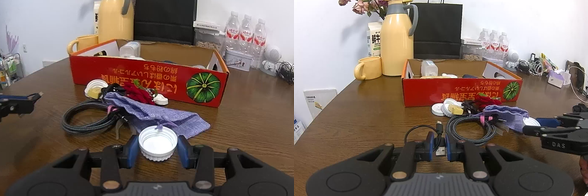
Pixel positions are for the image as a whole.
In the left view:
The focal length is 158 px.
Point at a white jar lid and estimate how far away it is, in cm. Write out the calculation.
Position in the image: (158, 142)
Opposite edges: (157, 125), (159, 161)
Span in the image = sqrt((159 - 157)^2 + (161 - 125)^2) = 36 px
Actual span ≈ 3.5 cm
Depth = focal length * actual span / span in the image = 158 * 3.5 / 36 = 15.4 cm
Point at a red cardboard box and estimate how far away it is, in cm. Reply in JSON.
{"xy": [149, 78], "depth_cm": 27.9}
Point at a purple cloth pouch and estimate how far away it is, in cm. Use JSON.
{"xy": [164, 114], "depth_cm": 18.8}
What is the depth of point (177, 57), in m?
0.470
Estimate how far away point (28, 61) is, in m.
1.175
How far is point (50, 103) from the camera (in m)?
0.256
